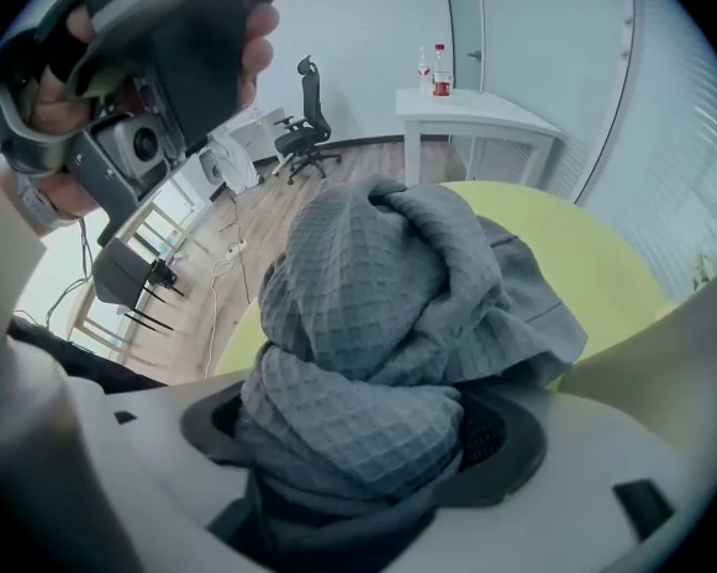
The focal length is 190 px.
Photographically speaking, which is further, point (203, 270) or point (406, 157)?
point (203, 270)

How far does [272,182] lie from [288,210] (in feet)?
2.611

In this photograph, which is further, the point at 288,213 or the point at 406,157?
the point at 288,213

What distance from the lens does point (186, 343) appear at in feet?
3.557

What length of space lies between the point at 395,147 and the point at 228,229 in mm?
2133

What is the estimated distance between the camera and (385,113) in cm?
169.7

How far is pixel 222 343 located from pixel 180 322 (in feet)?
2.020

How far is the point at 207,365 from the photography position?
3.205ft

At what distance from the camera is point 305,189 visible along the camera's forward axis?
1.740 meters

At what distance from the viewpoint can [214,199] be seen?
2.261m

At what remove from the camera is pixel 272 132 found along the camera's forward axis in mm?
1879

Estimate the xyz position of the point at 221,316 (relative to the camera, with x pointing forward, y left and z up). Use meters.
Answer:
(1.150, 0.977, -0.223)

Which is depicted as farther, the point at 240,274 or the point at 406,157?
the point at 240,274

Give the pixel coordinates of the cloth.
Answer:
(375, 330)

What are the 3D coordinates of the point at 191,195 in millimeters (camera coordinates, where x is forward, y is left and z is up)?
(1984, 2440, 1314)

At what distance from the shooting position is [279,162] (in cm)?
230.6

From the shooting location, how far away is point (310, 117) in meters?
1.409

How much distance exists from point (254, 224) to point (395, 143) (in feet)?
6.308
